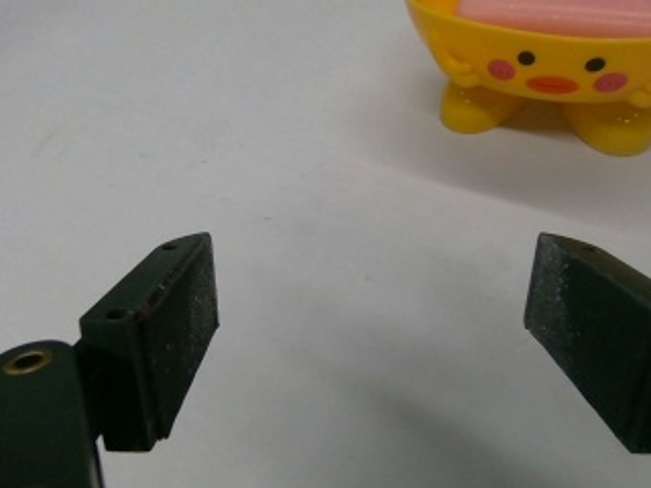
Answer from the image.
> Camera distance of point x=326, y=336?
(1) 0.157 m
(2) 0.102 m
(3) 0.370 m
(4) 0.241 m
1
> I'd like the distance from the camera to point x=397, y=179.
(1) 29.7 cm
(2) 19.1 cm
2
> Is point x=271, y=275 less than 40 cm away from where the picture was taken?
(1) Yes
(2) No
1
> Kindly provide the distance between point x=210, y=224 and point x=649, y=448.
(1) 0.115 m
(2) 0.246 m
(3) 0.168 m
3
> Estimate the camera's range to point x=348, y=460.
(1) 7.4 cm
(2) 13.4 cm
2
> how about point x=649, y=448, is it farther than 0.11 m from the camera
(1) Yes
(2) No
2
